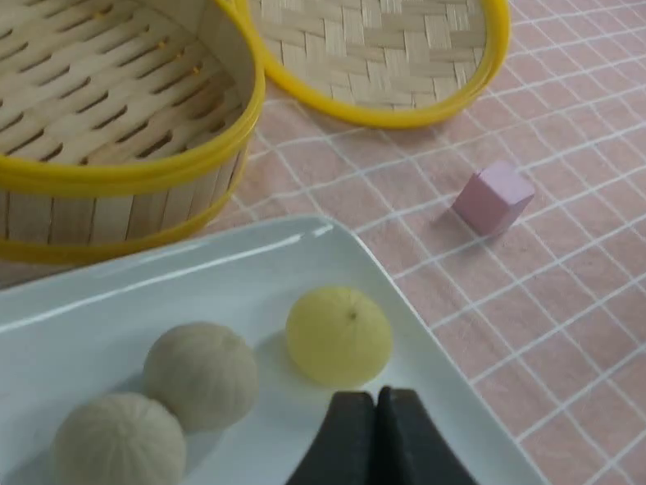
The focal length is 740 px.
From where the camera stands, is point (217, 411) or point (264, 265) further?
point (264, 265)

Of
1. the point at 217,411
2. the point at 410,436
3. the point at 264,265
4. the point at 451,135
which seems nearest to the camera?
the point at 410,436

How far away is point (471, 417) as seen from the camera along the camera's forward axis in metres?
0.36

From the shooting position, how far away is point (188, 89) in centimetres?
42.8

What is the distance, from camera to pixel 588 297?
45.9 cm

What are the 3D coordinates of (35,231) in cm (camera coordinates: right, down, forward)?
(-13.1, -0.5, 34.3)

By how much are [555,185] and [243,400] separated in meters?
0.31

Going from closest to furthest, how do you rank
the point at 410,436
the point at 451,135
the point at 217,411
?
the point at 410,436, the point at 217,411, the point at 451,135

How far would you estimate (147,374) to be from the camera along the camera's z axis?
0.31m

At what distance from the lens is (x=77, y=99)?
0.40 meters

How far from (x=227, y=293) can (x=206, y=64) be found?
147 mm

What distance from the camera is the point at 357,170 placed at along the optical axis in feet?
1.53

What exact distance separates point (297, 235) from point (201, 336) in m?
0.11

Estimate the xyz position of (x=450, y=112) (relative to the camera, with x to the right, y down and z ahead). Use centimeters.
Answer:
(8.6, -8.8, 50.0)

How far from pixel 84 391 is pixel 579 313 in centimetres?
28.6

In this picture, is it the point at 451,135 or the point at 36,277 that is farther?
the point at 451,135

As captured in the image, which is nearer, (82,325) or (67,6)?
(82,325)

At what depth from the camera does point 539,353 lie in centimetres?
41.3

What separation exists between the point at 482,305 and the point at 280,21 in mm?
244

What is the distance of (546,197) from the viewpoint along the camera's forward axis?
0.52 metres

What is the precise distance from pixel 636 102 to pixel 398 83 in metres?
0.26

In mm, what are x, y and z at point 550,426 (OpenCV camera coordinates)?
(118, 96, 382)

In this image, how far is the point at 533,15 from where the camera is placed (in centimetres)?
69.6
